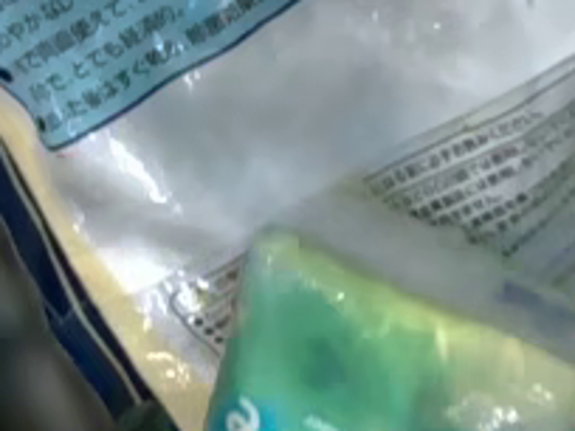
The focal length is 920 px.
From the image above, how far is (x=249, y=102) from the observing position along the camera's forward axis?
0.146 meters

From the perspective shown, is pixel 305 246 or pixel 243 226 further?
pixel 243 226

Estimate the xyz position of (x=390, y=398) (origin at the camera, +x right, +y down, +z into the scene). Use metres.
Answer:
(0.013, 0.023, 0.119)

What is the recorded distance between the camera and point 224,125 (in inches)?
5.83

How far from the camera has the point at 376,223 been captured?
0.142 m

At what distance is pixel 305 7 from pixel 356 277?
0.044 m

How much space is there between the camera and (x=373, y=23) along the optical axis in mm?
137

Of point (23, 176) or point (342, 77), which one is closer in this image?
point (342, 77)

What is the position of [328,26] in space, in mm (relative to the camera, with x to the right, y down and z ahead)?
(6, -29, 138)

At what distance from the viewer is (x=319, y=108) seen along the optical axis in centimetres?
14.4

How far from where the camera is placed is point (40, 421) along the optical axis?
221mm

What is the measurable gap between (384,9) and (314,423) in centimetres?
6.0

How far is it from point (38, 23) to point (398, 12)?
0.055 metres

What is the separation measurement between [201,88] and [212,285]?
0.034 m

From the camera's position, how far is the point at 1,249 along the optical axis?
0.708 ft

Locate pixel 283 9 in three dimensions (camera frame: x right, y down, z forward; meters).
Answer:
(0.000, -0.031, 0.139)

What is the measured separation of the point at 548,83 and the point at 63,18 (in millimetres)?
74

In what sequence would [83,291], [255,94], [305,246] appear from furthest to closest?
[83,291] > [255,94] > [305,246]

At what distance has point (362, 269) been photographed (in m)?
0.122

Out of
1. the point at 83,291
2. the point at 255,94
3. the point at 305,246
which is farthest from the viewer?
the point at 83,291

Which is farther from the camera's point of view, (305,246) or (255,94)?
(255,94)

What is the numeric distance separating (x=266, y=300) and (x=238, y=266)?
0.107 ft

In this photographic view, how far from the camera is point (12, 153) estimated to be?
16.5 cm
